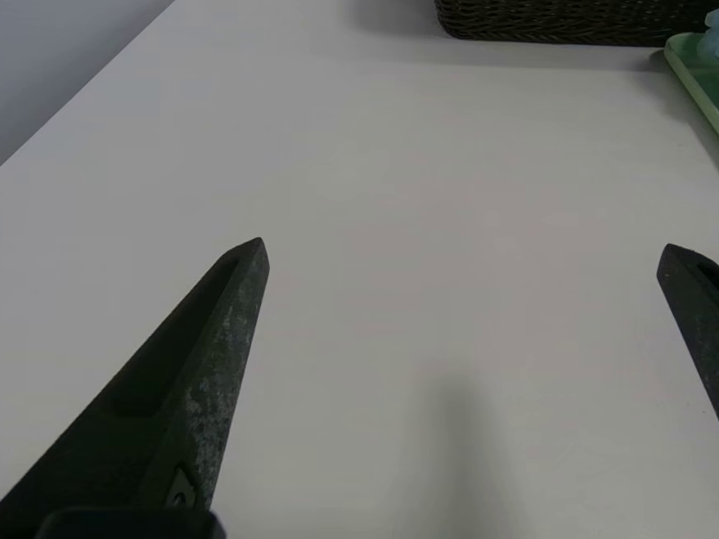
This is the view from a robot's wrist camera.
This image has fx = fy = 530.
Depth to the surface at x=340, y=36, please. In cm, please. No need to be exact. 44cm
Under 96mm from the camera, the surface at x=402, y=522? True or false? false
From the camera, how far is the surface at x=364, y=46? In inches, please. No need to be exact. 17in
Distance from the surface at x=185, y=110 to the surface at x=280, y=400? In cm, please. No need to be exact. 24cm
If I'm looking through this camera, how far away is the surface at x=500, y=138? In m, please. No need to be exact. 0.32m
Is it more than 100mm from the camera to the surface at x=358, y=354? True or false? true
